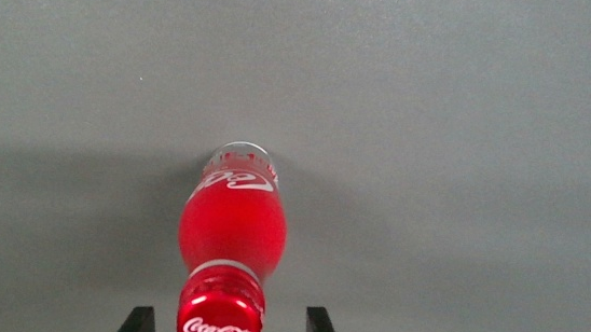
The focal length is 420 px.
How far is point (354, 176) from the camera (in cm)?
30.4
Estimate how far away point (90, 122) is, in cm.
29.3
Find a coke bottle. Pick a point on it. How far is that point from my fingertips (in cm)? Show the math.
Where the fingertips would meet: at (225, 325), depth ~ 15.5 cm
Coke bottle: at (232, 225), depth ~ 16.3 cm
Ahead = object depth - fingertip depth = 16.3 - 15.5 = 0.8 cm
Right of the fingertips ~ 0.2 cm
Down from the fingertips ~ -3.6 cm
Total distance = sqrt(ahead**2 + right**2 + down**2) = sqrt(0.8**2 + 0.2**2 + (-3.6)**2) = 3.7 cm
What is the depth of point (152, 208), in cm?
31.0
